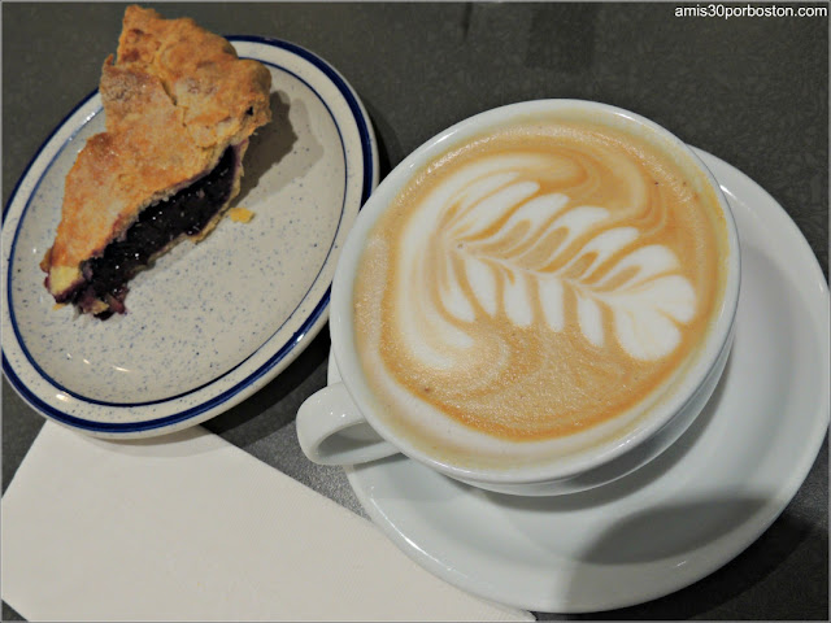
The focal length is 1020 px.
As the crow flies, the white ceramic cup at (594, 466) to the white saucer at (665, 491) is 4.7 cm.
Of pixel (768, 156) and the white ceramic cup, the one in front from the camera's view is the white ceramic cup.
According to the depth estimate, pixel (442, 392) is 28.0 cm from the camera.
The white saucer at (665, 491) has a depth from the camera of 29.3 cm.
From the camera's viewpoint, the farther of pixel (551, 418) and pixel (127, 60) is pixel (127, 60).
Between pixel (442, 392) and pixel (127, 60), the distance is 23.3 cm.
